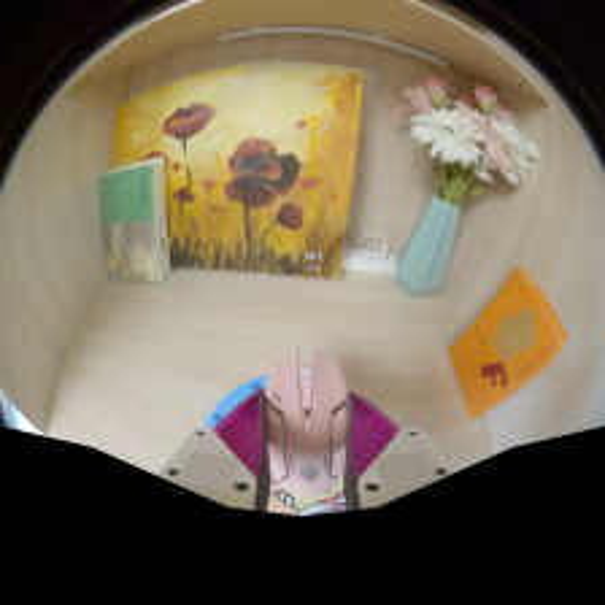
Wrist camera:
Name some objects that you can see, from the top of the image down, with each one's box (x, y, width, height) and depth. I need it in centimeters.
1. poppy flower painting: [111, 62, 251, 216]; 31.9 cm
2. green book: [100, 157, 70, 127]; 30.9 cm
3. light blue vase: [394, 197, 65, 100]; 36.6 cm
4. white power strip: [343, 248, 54, 27]; 46.5 cm

